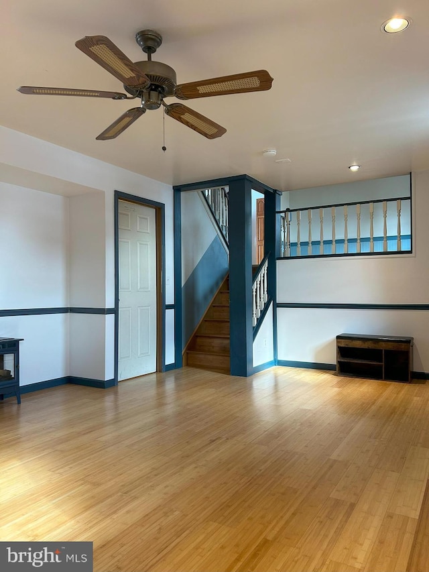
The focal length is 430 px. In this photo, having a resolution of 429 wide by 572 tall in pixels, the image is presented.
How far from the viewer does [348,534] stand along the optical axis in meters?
2.06

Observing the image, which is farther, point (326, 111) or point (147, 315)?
point (147, 315)

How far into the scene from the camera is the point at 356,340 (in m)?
5.66

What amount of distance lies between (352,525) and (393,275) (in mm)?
4261

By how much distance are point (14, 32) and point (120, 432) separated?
9.52ft

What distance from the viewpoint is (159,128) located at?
3.98 meters

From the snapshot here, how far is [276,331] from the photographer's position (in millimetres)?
6625

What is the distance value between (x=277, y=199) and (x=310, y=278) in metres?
1.34

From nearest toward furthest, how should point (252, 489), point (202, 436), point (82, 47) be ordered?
point (82, 47) → point (252, 489) → point (202, 436)

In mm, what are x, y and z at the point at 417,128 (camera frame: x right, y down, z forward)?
(1915, -1488, 4090)

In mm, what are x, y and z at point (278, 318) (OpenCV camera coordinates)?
(981, 503, 6637)

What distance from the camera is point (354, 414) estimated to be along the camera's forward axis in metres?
4.05

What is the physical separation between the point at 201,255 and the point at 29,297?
9.59 ft

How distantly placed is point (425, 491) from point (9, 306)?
429 centimetres

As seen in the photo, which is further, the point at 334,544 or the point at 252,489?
the point at 252,489

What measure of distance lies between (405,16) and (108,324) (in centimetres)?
415

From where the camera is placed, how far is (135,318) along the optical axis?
580 centimetres

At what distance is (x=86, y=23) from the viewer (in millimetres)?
2438

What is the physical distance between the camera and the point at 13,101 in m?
3.44

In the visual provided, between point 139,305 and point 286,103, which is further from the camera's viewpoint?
point 139,305

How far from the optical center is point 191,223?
271 inches

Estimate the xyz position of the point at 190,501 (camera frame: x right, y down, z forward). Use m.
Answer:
(-0.14, 1.19, 2.40)

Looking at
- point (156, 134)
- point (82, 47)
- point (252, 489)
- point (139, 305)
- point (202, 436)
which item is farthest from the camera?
point (139, 305)
